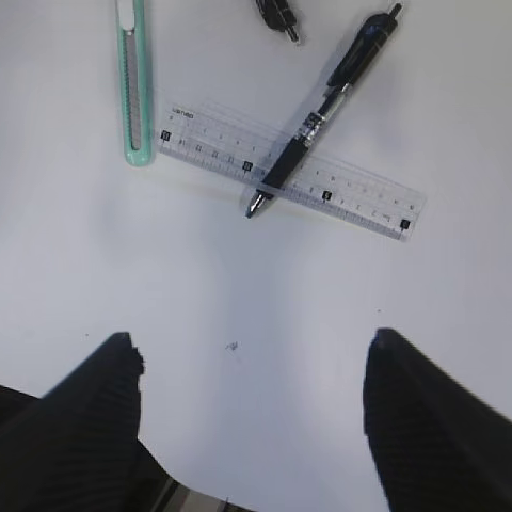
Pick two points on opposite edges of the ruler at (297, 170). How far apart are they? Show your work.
Physical span ~ 16.0 cm
Endpoints: (162, 120), (419, 216)
Apparent span = sqrt((419 - 162)**2 + (216 - 120)**2) = 274 px
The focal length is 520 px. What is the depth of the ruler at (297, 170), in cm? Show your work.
Distance from the camera = focal length * physical span / apparent span = 520 * 16.0 / 274 = 30.4 cm
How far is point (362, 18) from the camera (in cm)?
30.4
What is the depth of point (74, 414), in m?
0.083
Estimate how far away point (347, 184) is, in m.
0.309
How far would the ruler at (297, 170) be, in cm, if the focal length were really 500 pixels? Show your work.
Distance from the camera = focal length * physical span / apparent span = 500 * 16.0 / 274 = 29.2 cm
